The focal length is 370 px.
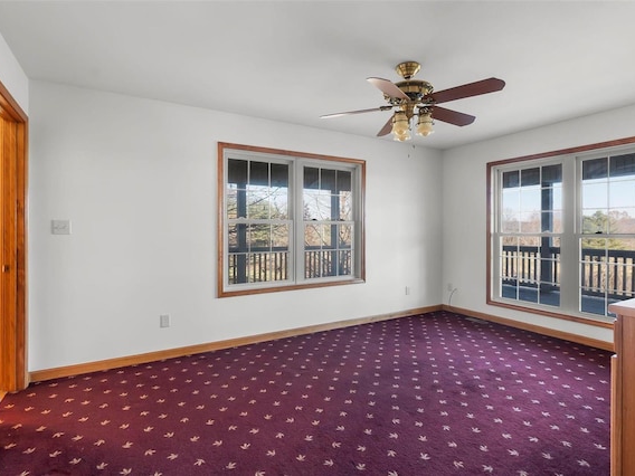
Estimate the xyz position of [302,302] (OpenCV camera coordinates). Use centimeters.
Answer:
(-19, 81, 473)

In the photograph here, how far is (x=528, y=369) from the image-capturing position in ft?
11.3

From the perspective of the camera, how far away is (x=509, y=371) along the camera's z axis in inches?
134

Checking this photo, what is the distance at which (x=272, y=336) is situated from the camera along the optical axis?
4474 mm

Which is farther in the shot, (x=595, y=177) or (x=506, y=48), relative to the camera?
(x=595, y=177)

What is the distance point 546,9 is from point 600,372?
3090 millimetres

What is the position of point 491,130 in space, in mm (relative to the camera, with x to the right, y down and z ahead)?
(2275, -1412, 4806)

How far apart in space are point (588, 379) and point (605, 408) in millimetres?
606

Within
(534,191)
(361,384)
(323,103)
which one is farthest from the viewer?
(534,191)

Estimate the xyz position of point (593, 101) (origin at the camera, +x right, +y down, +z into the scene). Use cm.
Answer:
(281, -140, 372)

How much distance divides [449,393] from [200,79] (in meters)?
3.38

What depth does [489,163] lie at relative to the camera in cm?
530

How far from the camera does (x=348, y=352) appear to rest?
13.1 ft

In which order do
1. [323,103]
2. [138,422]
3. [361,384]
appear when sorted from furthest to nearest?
[323,103] → [361,384] → [138,422]

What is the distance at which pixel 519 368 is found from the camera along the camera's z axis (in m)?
3.49

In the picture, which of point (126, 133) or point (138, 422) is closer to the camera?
point (138, 422)

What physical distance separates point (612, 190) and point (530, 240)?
1.10 metres

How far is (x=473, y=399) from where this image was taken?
2847mm

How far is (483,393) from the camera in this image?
2941 millimetres

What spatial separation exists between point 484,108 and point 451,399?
2.97 meters

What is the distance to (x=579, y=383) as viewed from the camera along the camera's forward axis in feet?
10.2

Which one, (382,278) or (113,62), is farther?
(382,278)

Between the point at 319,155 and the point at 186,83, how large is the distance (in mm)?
1923
